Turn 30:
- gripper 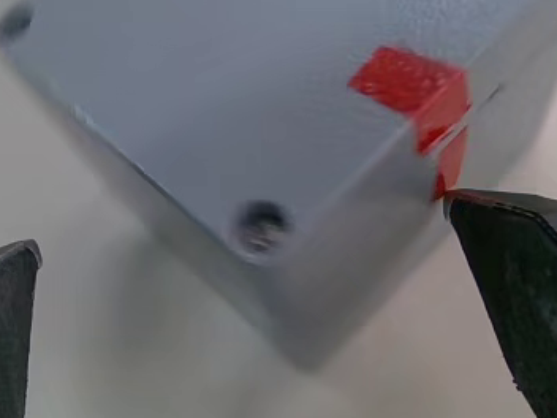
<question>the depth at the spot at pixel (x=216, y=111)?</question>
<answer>8.9 centimeters</answer>
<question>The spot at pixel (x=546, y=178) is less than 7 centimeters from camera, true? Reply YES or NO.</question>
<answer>NO</answer>
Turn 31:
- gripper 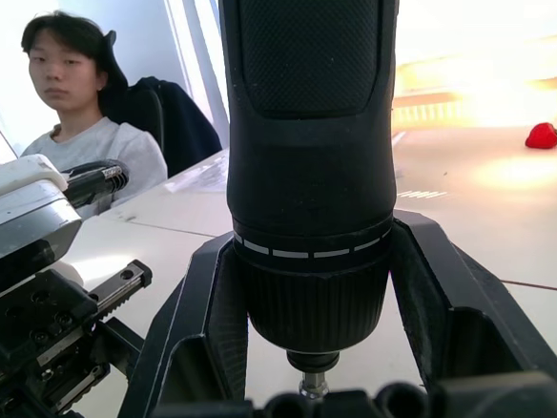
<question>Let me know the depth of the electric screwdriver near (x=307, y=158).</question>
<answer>6.8 centimeters</answer>
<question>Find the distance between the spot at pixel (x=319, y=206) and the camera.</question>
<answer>7.0 centimeters</answer>
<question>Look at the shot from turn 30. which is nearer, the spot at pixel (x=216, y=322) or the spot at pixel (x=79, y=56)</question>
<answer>the spot at pixel (x=79, y=56)</answer>
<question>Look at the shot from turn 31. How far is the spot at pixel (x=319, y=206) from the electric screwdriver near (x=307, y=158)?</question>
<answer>0.9 centimeters</answer>
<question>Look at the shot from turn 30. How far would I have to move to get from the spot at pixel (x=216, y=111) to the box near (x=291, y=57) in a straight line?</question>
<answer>1.4 centimeters</answer>
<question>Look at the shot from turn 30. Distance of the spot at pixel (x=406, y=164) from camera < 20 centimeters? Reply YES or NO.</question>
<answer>YES</answer>
